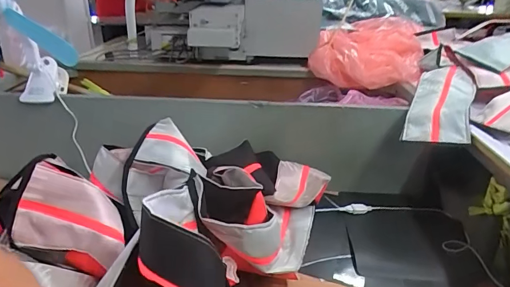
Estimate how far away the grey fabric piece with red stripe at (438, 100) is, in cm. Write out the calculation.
Edge pixels: (443, 67), (443, 143)
True size: about 19.0 cm
Size in pixels = 143 - 67 = 76 px
Focal length: about 380 px
Depth = focal length * true size / size in pixels = 380 * 19.0 / 76 = 95.0 cm
